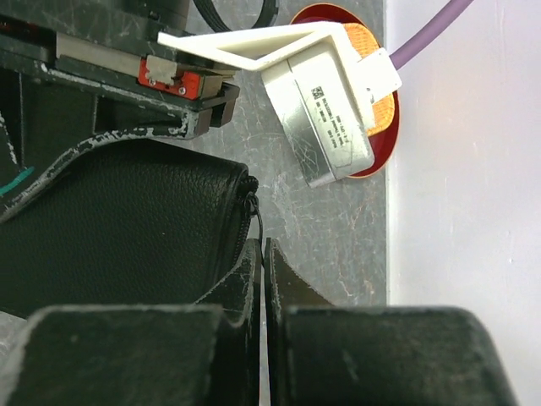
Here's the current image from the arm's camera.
Is the black case at pixel column 144, row 223 within 3 centimeters of the gripper's line of approach?
[A] Yes [B] No
[B] No
How far should the end effector advance along its axis to be level with the black case at pixel column 144, row 223?
0.6 centimeters
